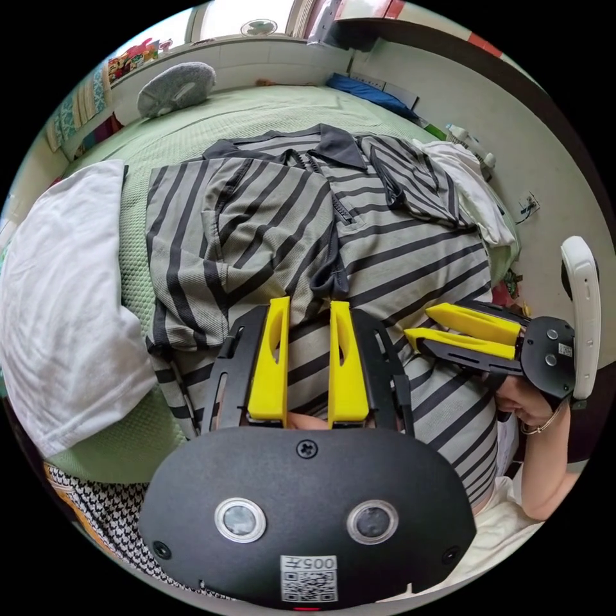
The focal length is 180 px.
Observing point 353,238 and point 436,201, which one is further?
point 436,201

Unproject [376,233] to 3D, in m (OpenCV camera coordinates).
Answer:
(0.093, -0.109, 0.227)

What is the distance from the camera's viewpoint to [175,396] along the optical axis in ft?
0.458

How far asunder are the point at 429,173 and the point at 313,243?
35.5 cm

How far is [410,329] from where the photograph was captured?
0.212 meters

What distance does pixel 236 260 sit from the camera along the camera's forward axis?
0.193 m

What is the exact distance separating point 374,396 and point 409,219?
292 millimetres

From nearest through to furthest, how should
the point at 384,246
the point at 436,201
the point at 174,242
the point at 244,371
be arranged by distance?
1. the point at 244,371
2. the point at 174,242
3. the point at 384,246
4. the point at 436,201

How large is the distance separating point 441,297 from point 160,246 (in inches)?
15.59

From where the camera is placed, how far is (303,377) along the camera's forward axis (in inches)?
6.80

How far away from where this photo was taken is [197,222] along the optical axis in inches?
7.61

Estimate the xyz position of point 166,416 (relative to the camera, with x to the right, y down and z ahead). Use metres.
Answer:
(-0.164, 0.120, 0.144)

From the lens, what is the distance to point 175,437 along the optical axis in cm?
14.3

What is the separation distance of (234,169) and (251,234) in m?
0.142

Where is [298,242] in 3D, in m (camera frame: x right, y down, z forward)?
(-0.014, -0.084, 0.208)

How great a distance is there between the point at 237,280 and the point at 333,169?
0.261 metres

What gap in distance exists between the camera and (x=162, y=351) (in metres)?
0.141

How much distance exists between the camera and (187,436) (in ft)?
0.464

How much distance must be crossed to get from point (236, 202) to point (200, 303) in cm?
15.4

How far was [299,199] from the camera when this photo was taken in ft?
0.745

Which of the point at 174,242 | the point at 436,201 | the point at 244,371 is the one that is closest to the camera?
the point at 244,371

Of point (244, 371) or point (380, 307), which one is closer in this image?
point (244, 371)

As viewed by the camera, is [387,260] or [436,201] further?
[436,201]
